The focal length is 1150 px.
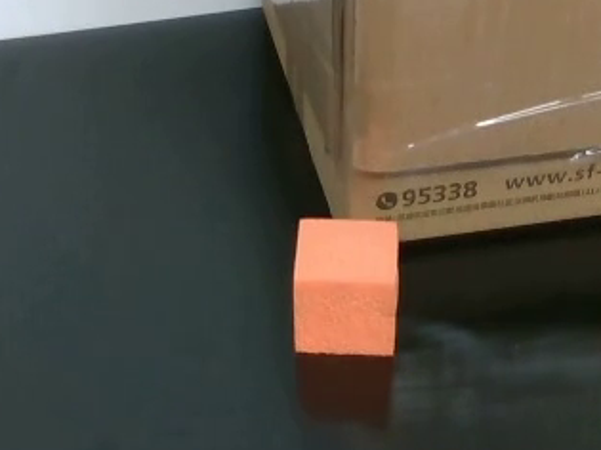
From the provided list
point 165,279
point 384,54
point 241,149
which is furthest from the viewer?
point 241,149

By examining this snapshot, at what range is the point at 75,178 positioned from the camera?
0.516 m

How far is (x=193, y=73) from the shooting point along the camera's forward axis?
584 mm

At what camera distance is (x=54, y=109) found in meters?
0.561

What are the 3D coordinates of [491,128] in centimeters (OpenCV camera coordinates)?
(7.0, -3.5, 43.7)

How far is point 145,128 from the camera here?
1.790 feet

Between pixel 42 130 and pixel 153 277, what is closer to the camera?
pixel 153 277

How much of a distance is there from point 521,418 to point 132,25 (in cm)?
32.5

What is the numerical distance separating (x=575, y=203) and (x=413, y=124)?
0.088m

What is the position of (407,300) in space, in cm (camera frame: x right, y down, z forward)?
(4.1, 2.9, 45.0)

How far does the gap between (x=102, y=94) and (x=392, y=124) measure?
0.198 meters

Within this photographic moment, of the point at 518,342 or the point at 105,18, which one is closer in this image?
the point at 518,342

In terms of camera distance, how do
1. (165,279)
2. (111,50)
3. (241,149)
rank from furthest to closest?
(111,50), (241,149), (165,279)

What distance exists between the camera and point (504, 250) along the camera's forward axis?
47.2cm

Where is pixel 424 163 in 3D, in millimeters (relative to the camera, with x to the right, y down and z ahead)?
(46, -23, 441)

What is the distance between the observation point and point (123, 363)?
424 mm

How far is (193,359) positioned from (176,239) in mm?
72

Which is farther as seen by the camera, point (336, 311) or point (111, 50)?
point (111, 50)

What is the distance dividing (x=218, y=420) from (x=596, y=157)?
0.179m

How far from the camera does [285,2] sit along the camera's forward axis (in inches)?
20.67

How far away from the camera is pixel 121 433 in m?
0.398

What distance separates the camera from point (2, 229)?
0.488 metres

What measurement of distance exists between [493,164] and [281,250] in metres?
0.090
